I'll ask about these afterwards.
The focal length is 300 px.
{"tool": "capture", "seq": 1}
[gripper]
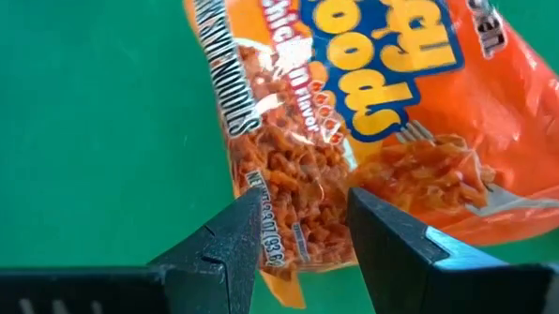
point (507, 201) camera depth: 0.09m
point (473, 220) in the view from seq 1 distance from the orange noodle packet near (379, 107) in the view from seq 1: 0.05m
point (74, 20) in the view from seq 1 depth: 0.18m
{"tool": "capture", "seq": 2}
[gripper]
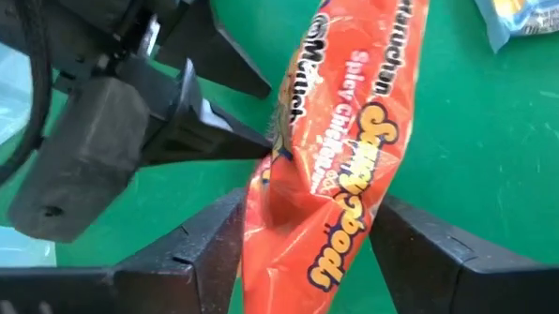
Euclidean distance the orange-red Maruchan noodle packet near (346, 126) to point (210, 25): 0.12m
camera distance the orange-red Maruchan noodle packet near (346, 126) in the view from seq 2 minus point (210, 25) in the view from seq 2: -0.08m
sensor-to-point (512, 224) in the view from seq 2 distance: 0.13m
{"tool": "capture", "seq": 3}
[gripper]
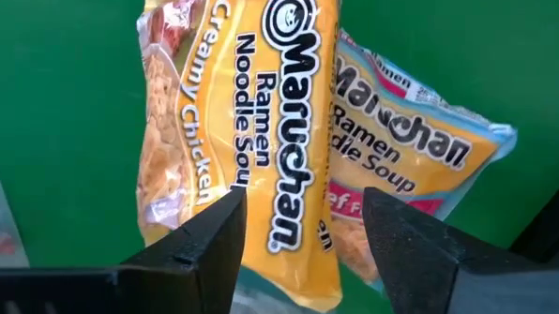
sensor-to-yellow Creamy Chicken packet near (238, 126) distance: 0.12m
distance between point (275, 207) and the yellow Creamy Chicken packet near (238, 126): 0.04m
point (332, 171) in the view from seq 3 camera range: 0.14m
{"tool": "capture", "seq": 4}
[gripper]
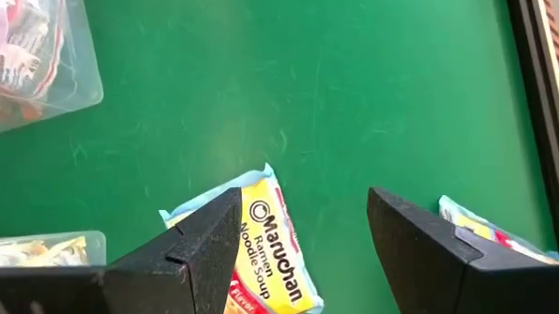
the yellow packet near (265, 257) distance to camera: 0.28m
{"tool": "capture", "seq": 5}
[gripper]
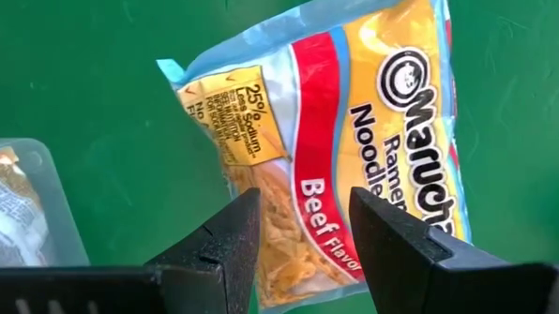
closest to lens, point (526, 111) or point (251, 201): point (251, 201)
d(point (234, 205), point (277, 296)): 0.09m
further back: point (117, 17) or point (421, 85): point (117, 17)
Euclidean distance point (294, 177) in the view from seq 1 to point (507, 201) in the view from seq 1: 0.07m
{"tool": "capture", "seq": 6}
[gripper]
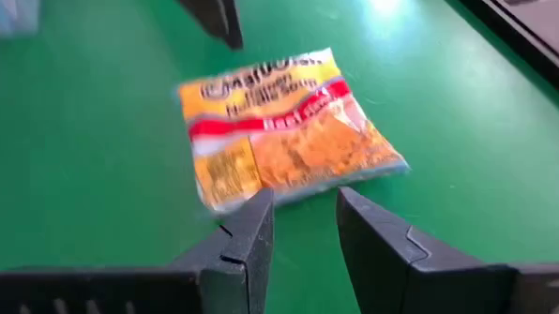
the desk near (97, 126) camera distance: 0.25m
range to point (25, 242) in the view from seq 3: 0.29m
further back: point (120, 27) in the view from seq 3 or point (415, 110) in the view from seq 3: point (120, 27) in the view from seq 3
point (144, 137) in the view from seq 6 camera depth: 0.24m
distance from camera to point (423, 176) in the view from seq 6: 0.22m
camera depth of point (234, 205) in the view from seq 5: 0.09m
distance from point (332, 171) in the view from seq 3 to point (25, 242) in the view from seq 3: 0.31m
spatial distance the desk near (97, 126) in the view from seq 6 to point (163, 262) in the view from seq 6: 0.13m
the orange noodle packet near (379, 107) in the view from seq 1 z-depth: 0.10m
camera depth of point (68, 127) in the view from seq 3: 0.22m
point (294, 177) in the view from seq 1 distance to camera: 0.11m
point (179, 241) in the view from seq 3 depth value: 0.07m
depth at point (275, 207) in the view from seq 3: 0.12m
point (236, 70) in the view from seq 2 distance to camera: 0.20m
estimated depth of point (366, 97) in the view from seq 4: 0.32m
